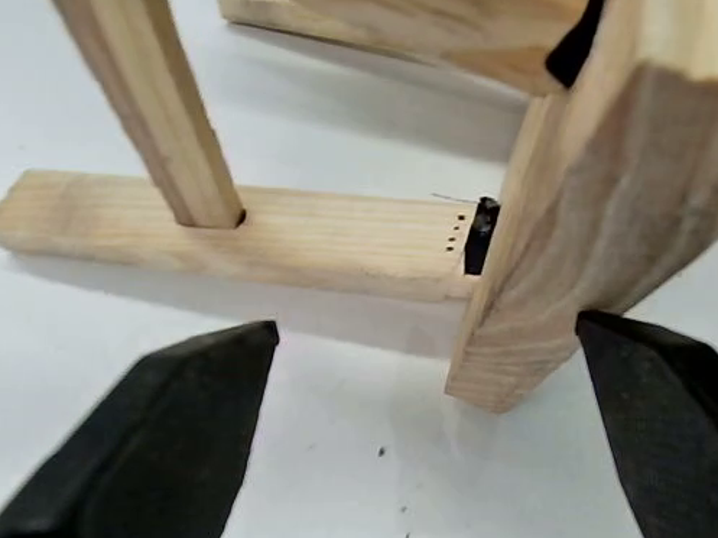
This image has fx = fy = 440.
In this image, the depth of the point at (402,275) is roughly 6.8 inches.
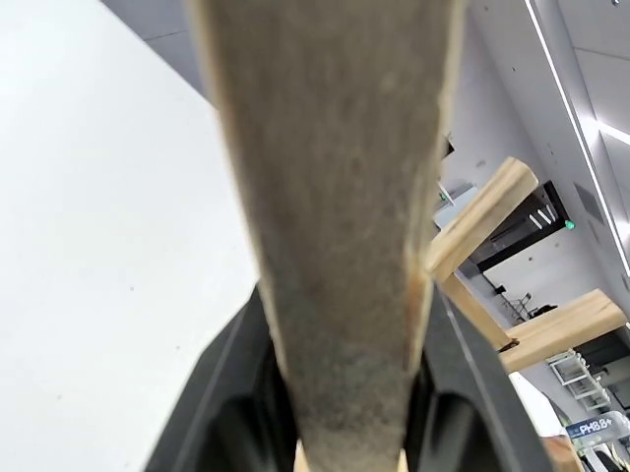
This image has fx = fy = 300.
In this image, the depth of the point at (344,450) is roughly 2.6 inches.
